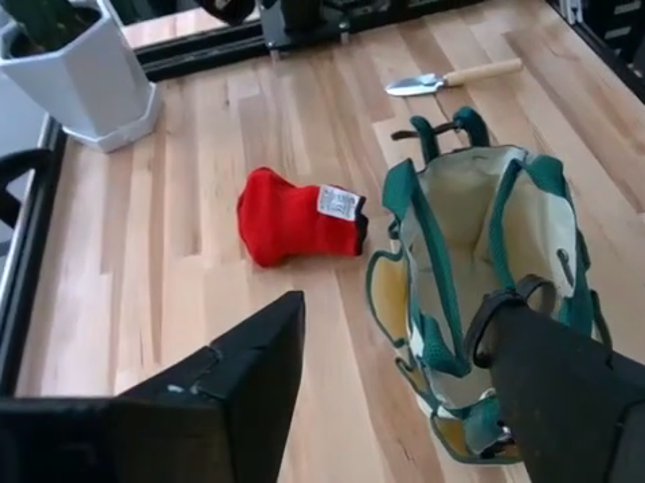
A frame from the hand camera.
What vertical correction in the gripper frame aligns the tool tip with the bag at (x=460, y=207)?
Move the gripper 28 mm down.
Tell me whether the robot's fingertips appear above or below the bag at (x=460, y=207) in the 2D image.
The robot's fingertips appear below the bag at (x=460, y=207) in the 2D image.
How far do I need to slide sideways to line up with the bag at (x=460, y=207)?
That's 65 mm to the right.
